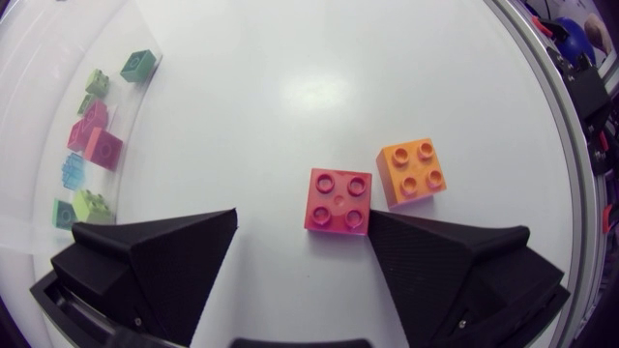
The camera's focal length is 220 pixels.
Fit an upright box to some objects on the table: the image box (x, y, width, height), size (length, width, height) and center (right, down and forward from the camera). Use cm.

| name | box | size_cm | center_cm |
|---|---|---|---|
| orange toy brick | [376, 138, 70, 70] | [3.4, 3.0, 2.3] | [5.6, 0.1, 11.5] |

